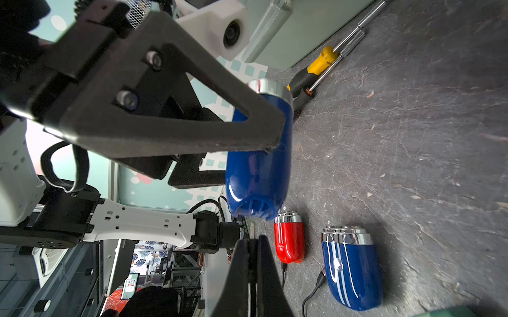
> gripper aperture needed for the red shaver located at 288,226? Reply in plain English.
Approximately 4.6 cm.
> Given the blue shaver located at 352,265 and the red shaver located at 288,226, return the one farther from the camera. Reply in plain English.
The red shaver is further.
